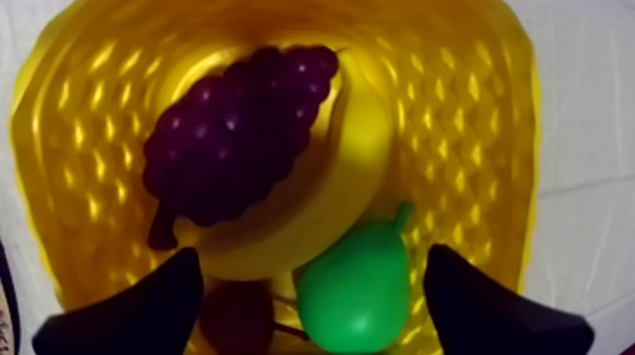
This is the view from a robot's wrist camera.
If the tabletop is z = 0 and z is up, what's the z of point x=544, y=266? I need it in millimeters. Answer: 0 millimeters
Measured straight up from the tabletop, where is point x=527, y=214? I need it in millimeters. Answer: 99 millimeters
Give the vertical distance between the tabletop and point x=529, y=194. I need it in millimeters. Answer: 99 millimeters
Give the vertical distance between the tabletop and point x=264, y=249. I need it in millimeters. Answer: 31 millimeters
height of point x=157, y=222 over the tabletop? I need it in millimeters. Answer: 42 millimeters
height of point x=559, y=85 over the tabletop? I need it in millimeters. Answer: 0 millimeters
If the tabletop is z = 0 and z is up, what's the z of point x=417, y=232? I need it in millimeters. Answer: 27 millimeters
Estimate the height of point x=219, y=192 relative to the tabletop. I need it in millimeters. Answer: 44 millimeters
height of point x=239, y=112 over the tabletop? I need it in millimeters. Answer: 46 millimeters
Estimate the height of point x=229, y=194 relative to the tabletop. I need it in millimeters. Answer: 42 millimeters
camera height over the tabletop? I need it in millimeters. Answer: 205 millimeters
